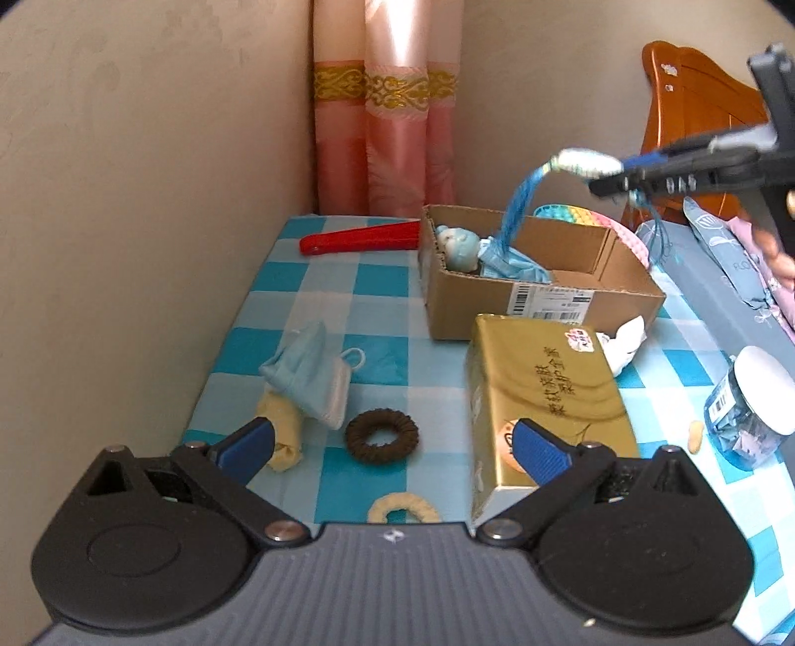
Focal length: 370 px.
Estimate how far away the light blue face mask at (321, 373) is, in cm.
23.6
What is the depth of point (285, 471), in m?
0.223
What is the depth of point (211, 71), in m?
0.210
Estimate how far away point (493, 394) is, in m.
0.202
